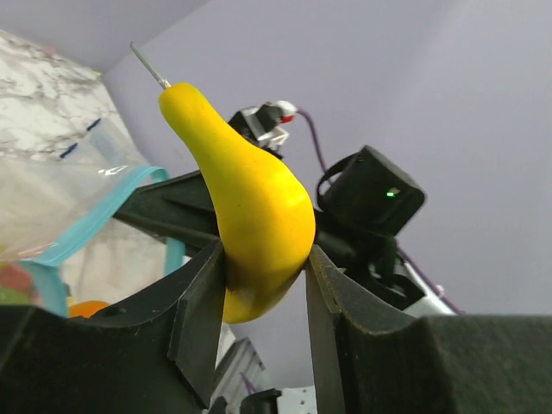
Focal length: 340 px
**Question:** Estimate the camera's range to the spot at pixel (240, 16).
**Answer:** 30.1 inches.

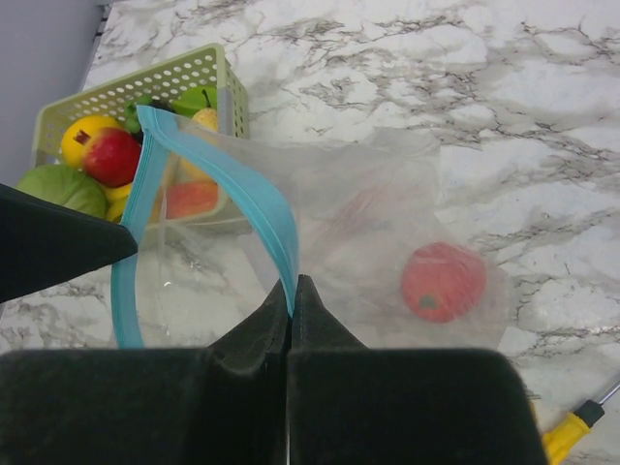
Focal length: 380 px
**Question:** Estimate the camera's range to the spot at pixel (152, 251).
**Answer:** 19.6 inches.

